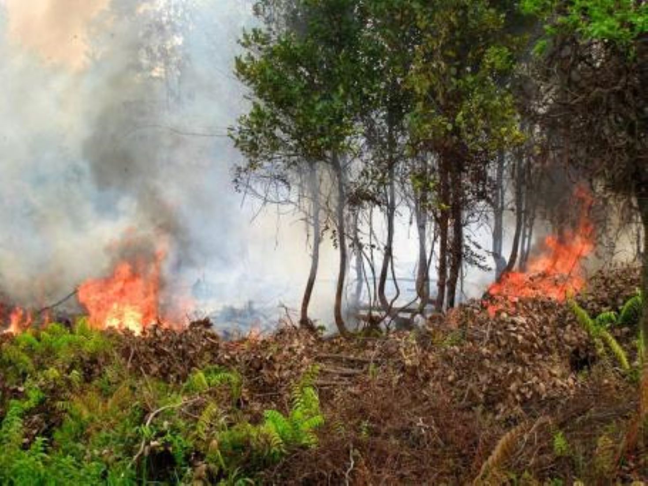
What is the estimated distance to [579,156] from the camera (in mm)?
5344

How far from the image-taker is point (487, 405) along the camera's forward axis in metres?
6.55

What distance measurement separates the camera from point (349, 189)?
47.8 feet

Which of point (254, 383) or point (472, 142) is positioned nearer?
point (254, 383)

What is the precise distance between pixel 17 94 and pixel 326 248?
14493 millimetres

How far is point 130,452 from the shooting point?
5582mm

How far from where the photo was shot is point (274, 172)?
2567cm

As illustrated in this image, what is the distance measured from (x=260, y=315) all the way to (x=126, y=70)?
1122 centimetres

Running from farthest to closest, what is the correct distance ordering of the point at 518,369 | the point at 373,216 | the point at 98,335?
the point at 373,216
the point at 98,335
the point at 518,369

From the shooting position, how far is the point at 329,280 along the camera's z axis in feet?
93.5

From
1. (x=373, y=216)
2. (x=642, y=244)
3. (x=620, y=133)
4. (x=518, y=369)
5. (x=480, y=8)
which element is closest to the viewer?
(x=620, y=133)

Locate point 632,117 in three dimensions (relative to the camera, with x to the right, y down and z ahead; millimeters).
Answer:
(2161, -878, 4570)

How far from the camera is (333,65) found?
13.7 metres

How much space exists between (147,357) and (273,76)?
721 cm

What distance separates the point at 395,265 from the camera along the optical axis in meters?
30.4

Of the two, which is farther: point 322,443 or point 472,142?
point 472,142

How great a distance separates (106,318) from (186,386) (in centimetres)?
862

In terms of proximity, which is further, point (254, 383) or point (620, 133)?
point (254, 383)

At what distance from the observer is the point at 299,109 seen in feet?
43.3

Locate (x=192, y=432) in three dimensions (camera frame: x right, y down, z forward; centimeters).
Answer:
(-113, 163, 563)

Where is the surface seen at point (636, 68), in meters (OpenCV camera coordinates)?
(2.17, -1.22, 4.54)

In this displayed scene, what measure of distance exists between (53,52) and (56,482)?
2203 centimetres

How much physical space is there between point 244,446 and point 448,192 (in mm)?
7818
